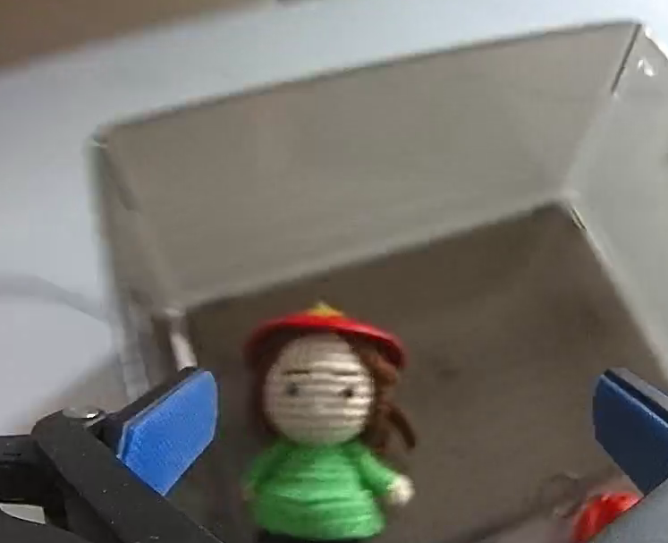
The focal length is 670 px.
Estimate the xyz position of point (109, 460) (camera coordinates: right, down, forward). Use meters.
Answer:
(-0.033, 0.027, 0.090)

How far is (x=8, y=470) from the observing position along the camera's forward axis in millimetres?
91

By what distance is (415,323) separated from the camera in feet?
1.16

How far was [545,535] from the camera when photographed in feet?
0.95

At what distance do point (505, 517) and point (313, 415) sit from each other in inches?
4.41

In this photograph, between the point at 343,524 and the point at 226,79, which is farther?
the point at 226,79

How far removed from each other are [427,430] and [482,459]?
3.1 centimetres

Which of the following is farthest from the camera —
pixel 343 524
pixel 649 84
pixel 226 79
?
pixel 226 79

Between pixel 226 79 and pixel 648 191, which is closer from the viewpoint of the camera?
pixel 648 191

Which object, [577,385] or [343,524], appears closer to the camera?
[343,524]

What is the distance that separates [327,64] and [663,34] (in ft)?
0.98

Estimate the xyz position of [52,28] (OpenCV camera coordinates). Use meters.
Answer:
(-0.420, -0.345, 0.874)

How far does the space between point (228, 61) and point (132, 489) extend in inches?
17.50

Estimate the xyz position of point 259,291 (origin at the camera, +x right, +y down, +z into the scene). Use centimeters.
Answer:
(-4.1, 1.1, 36.6)

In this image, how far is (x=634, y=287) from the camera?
35.2cm

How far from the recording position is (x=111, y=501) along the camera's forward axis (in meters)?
0.08

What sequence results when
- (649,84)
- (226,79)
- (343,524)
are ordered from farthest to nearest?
(226,79)
(649,84)
(343,524)

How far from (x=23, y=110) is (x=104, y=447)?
17.46 inches

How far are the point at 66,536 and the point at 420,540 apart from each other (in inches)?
9.94

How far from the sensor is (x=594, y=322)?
1.142ft

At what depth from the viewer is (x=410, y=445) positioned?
0.31m

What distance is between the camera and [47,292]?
0.37 meters

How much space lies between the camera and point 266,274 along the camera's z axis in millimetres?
362
